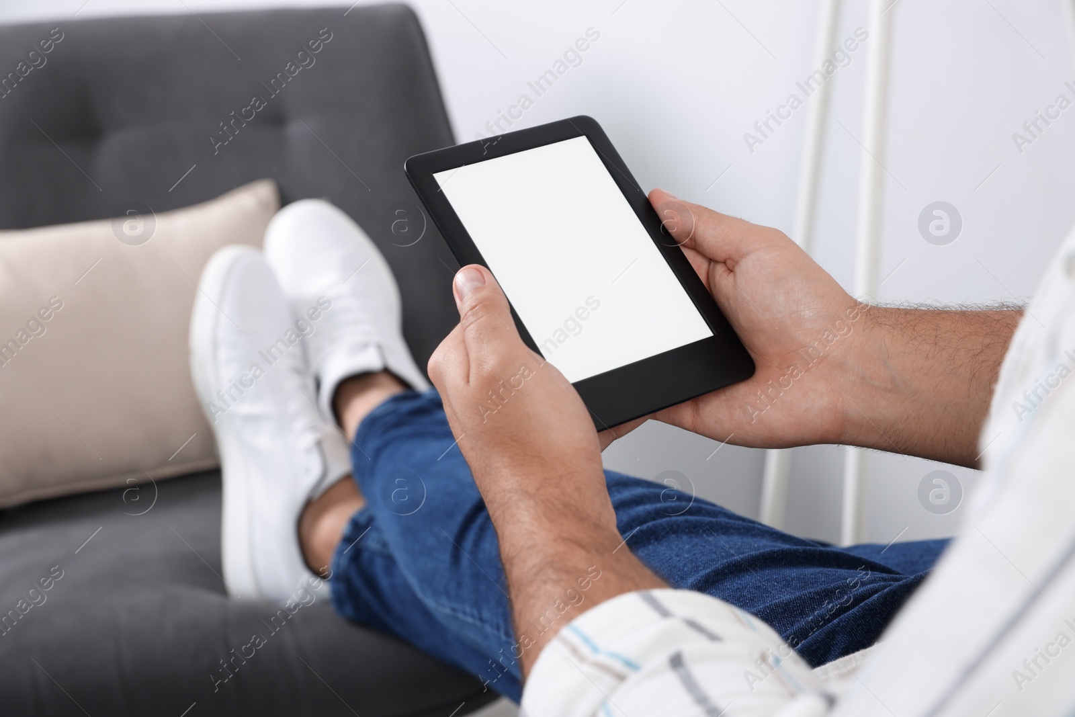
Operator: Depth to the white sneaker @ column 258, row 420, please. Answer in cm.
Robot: 70.0
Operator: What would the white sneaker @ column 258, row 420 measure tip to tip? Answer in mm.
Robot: 262
